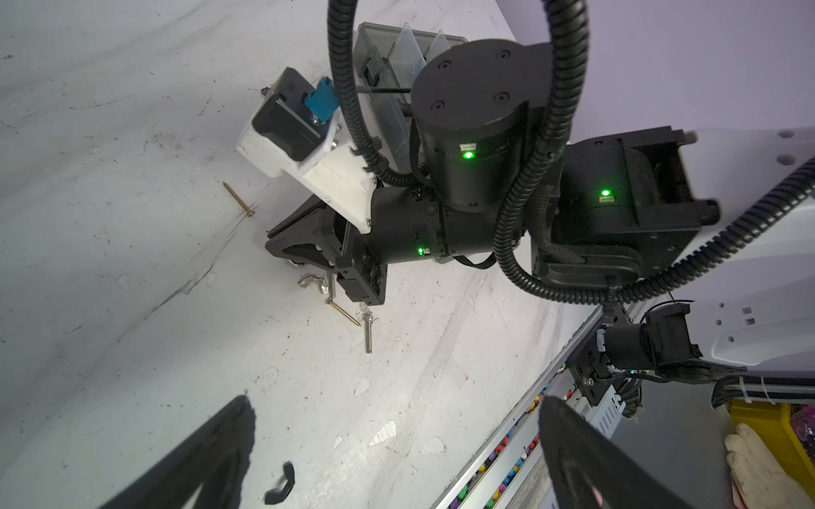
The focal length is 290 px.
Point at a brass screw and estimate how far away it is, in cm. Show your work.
Location: (250, 213)
Endpoints: (223, 184), (252, 215)
Span in pixels = √((252 - 223)² + (215 - 184)²) = 42 px
True span ≈ 3.8 cm
Distance from the camera = focal length · true span / span in pixels = 290 · 3.8 / 42 = 26.2 cm
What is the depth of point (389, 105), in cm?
35.1
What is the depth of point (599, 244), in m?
0.155
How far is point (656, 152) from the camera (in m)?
0.161
